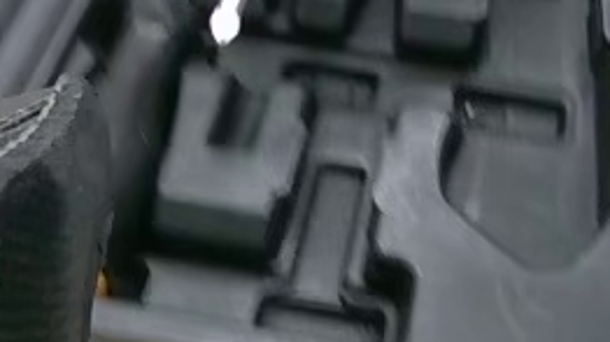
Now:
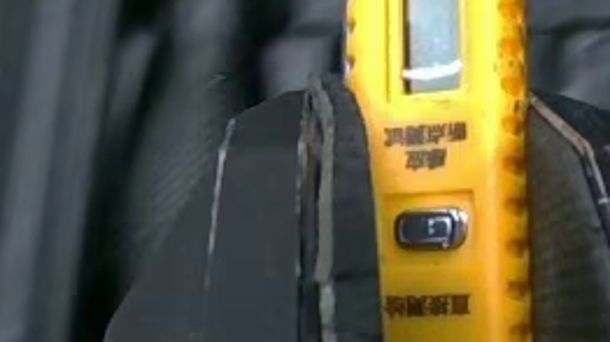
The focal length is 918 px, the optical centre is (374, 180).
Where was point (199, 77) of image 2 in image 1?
[128, 79]
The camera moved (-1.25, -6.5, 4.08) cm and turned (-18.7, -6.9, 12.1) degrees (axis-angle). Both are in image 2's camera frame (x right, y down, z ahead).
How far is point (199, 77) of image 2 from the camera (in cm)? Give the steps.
Same point in image 1: (128, 79)
Lens distortion: small
With the camera's turn undone = (128, 79) rotated by (18.7, 6.9, -12.1) degrees = (178, -190)
Shift in y = -190 − 77 = -267 px
Pixels from centre = -190 − 180 = -370 px
Depth = (focal length × move down − pixels from centre × move ahead) ÷ shift = (918 × (-6.5) − (-370) × 4.08) ÷ (-267) = (-5967 − (-1509.6)) ÷ (-267) = -4457.4 ÷ (-267) = 16.7 cm
